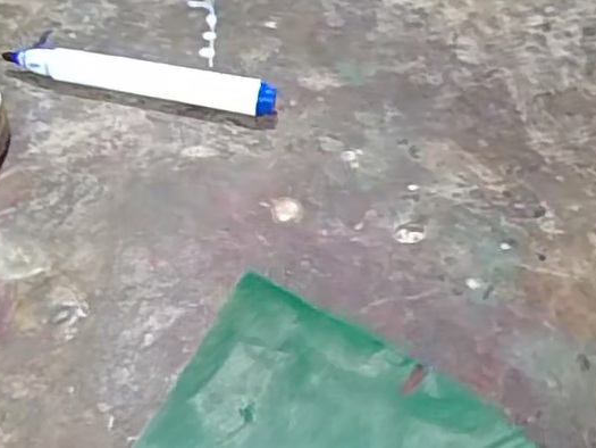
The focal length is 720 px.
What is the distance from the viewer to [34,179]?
312 millimetres

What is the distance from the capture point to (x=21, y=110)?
13.36 inches

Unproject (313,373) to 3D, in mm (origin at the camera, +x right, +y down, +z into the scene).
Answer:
(4, 36, 176)

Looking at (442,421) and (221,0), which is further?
(221,0)

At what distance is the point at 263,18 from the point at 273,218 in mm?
145

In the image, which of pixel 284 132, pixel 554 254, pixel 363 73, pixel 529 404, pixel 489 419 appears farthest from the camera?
pixel 363 73

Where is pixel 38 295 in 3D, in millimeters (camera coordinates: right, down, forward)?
(-100, 27, 274)

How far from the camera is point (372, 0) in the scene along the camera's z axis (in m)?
0.422

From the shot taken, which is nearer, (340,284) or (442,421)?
(442,421)

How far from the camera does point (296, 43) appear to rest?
38.9 cm

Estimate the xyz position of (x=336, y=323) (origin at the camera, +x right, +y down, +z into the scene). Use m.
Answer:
(0.010, 0.025, 0.178)

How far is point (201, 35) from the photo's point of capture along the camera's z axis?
15.20 inches

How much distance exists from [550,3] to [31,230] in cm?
32.5

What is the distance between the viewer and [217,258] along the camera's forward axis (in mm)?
294

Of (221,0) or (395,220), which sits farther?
(221,0)

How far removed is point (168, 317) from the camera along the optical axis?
0.274 meters

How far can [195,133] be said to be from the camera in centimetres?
33.8

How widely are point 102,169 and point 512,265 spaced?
182mm

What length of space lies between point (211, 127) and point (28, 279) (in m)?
0.112

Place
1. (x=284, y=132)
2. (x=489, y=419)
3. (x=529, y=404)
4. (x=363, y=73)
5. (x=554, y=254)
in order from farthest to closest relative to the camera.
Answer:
(x=363, y=73)
(x=284, y=132)
(x=554, y=254)
(x=529, y=404)
(x=489, y=419)

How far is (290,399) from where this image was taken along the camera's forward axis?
174 mm

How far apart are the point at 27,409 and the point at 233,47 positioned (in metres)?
0.217

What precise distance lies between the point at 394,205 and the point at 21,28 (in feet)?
0.721
